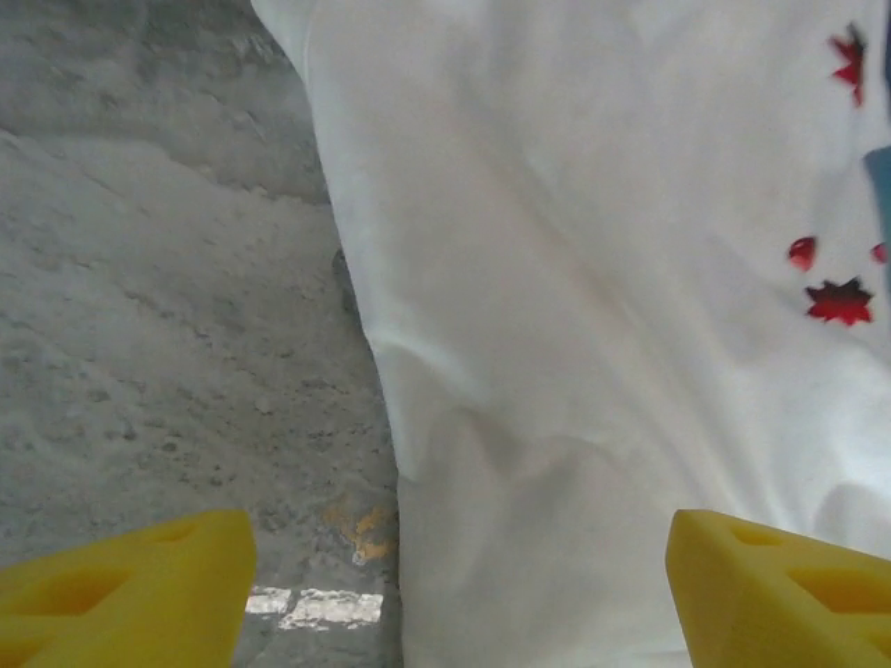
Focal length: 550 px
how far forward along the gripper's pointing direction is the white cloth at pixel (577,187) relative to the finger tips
Still 6.9 cm.

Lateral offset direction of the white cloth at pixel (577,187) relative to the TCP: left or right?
Right, no doubt.

